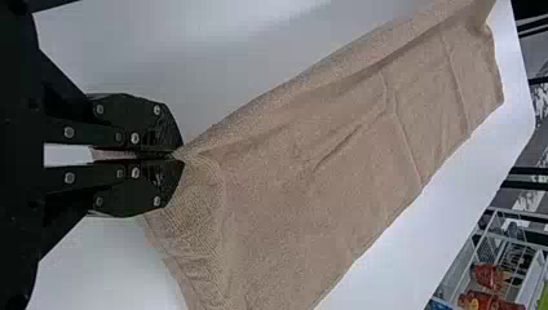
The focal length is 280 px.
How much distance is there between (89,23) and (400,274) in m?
0.513

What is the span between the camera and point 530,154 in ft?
9.724

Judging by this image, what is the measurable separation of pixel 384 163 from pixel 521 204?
3251 mm

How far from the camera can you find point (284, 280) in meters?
0.333

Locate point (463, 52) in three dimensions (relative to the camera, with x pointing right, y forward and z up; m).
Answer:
(0.373, 0.561, 0.205)

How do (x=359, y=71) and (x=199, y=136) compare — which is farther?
(x=359, y=71)

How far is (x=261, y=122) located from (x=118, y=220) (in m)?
0.164

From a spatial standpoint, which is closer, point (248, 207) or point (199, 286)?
point (199, 286)

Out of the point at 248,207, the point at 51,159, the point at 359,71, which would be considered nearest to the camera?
the point at 51,159

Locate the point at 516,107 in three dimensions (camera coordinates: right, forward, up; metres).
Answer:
(0.602, 0.703, 0.116)

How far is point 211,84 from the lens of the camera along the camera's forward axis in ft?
0.917

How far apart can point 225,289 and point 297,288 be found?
3.91 inches

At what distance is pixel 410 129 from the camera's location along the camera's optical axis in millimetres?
464

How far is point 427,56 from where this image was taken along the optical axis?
1.614ft

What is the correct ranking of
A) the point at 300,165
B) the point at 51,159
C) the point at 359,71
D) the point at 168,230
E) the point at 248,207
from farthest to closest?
the point at 359,71 → the point at 300,165 → the point at 248,207 → the point at 168,230 → the point at 51,159

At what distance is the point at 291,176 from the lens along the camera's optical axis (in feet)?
1.109

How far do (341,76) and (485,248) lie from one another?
230.2 cm

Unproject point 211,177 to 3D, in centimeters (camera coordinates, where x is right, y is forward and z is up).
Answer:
(-6.5, 27.4, -2.3)

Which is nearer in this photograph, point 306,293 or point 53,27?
point 53,27

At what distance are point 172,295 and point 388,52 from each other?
423 millimetres

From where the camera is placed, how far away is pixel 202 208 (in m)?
0.269

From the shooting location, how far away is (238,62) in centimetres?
29.8

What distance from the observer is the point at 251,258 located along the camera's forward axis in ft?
1.016
